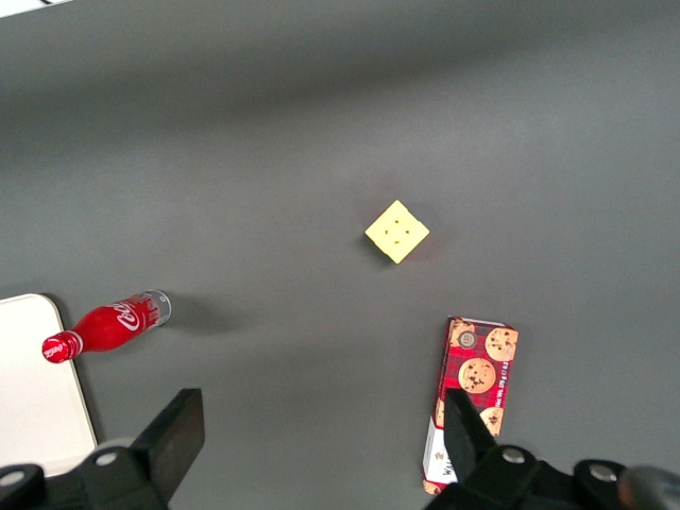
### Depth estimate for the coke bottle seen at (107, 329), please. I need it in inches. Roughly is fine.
Its depth is about 18 inches.

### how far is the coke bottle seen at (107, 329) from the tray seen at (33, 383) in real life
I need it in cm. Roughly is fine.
Close to 26 centimetres.

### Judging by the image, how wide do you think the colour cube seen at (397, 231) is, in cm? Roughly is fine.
roughly 6 centimetres

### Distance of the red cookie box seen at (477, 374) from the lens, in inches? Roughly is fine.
The camera is 21 inches from the red cookie box seen at (477, 374).

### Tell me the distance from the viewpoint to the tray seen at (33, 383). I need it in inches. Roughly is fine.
23 inches from the camera.

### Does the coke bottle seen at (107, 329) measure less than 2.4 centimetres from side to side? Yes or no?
No

